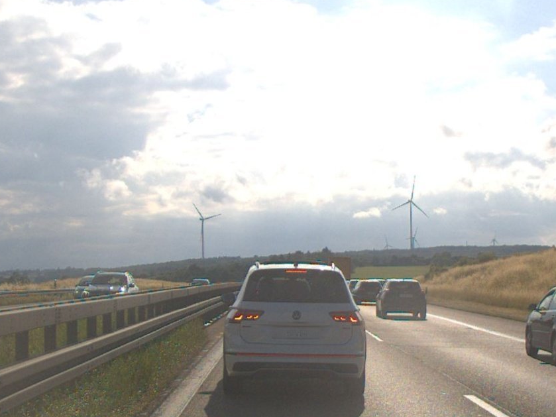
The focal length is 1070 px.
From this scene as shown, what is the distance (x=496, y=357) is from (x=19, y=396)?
14308mm

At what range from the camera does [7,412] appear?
8.09 metres

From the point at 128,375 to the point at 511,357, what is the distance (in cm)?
1078

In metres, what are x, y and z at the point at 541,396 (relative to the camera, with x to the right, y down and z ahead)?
(3.45, 2.36, 13.89)

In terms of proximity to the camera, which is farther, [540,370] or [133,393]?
[540,370]

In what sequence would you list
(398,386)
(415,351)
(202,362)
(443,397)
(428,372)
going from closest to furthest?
(443,397) < (398,386) < (428,372) < (202,362) < (415,351)

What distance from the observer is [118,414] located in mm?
11020

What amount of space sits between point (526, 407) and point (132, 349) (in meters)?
5.59

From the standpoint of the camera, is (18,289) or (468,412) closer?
(468,412)

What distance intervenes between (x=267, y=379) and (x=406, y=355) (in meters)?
8.93

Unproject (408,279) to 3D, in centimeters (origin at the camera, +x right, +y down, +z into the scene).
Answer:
(497, 258, 4062)

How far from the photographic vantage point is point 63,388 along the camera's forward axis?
11029 mm

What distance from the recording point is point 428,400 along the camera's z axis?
519 inches

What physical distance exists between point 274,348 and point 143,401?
1687 millimetres

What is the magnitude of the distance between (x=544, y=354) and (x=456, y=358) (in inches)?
114

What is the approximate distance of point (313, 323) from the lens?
1269 centimetres

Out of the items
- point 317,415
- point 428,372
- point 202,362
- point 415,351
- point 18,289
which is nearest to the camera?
point 317,415

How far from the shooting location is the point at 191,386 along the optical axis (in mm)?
14673

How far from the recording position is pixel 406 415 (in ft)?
38.8

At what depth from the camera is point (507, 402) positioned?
13.2 meters

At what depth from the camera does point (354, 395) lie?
1269 centimetres

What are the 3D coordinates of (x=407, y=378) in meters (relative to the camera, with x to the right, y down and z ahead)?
(1.98, 2.47, 16.14)
